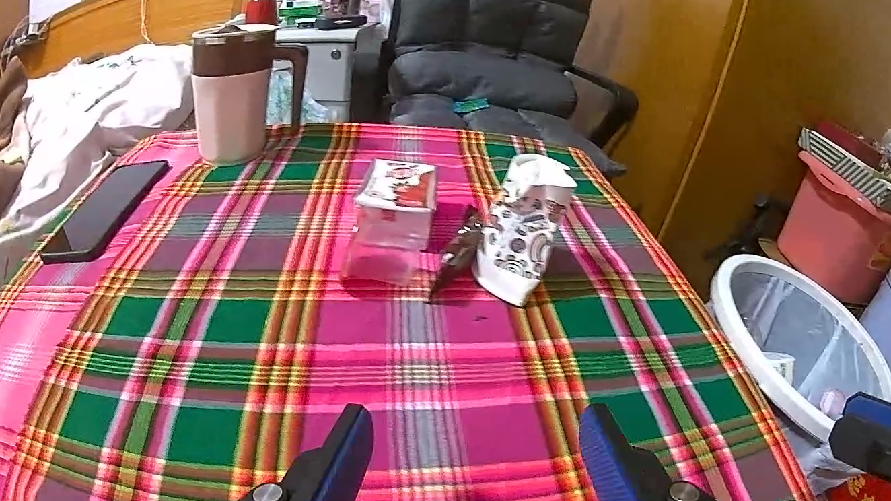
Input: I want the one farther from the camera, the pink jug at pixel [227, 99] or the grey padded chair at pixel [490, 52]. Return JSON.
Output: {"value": "grey padded chair"}
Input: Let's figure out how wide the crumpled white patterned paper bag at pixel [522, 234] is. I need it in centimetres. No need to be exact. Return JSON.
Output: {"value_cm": 4}
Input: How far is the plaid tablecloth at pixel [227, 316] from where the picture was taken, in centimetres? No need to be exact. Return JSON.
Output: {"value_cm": 21}
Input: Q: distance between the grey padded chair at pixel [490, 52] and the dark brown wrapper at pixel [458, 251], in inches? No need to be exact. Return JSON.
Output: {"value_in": 29}
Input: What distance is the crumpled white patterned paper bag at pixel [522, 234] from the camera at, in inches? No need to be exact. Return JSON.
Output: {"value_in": 10}
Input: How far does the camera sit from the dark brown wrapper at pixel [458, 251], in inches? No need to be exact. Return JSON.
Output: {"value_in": 10}
